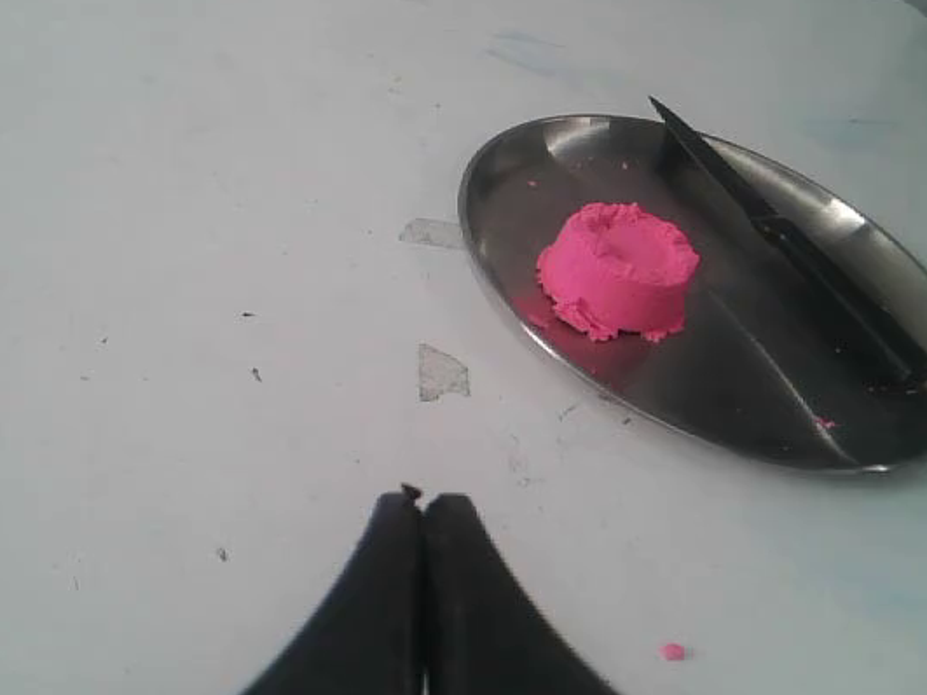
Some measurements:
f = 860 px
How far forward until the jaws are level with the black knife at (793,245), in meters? Approximately 0.305m.
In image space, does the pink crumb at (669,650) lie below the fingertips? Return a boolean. True.
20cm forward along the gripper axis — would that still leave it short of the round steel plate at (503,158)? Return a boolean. True
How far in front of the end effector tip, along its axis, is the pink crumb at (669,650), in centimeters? Approximately 11.8cm.
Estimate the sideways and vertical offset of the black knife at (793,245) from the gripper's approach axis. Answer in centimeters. 18.2cm to the right, 3.8cm down.
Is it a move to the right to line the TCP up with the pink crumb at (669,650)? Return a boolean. True
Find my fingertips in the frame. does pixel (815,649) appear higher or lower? Lower.
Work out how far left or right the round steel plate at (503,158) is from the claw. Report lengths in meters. 0.046m to the right.
